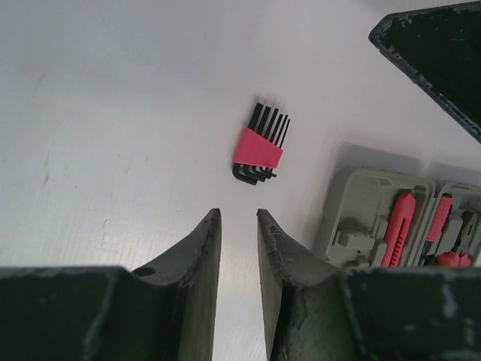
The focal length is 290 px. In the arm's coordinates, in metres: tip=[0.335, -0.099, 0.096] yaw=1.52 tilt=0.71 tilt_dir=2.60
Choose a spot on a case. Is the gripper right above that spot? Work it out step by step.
Case: at (366, 213)
Spot straight below the gripper: (197, 178)
Offset right in the picture ≈ 0.172 m
Offset up in the picture ≈ -0.053 m
Picture right, in the arm's axes = (cos(yaw), sin(yaw)) = (cos(1.52), sin(1.52)) = (0.051, 0.999)
Picture up, in the arm's axes = (-sin(yaw), cos(yaw)) = (-0.999, 0.051)
Move = offset right × picture right + offset up × picture up = 0.172 × (0.051, 0.999) + (-0.053) × (-0.999, 0.051) = (0.062, 0.169) m
Target = tip + move = (0.335, -0.099) + (0.062, 0.169) = (0.397, 0.070) m
Distance to move = √(0.062² + 0.169²) = 0.180 m
Lined up (within 0.02 m)? 0.180 ≥ 0.02, so no
